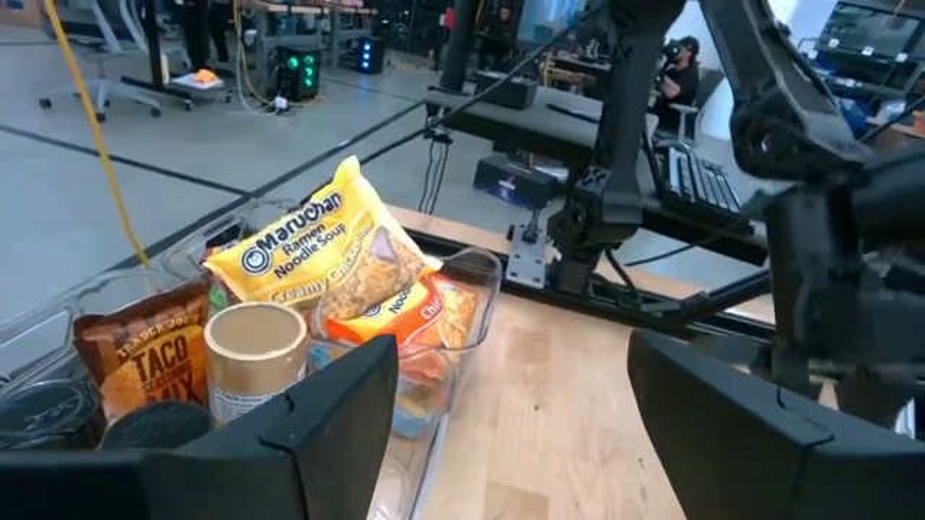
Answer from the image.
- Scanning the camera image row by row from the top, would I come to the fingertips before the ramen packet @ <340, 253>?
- No.
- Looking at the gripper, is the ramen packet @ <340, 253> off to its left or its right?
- Left.
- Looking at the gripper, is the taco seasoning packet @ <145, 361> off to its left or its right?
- Left.
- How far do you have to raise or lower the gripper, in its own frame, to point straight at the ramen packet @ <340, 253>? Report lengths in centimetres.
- Down by 6.4cm.
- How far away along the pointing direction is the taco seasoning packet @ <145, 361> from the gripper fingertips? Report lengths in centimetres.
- 14.9cm.
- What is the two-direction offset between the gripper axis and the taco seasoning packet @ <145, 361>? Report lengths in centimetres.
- Left by 20.8cm, down by 9.8cm.
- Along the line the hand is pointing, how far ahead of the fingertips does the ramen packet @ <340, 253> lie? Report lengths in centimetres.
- 25.7cm.
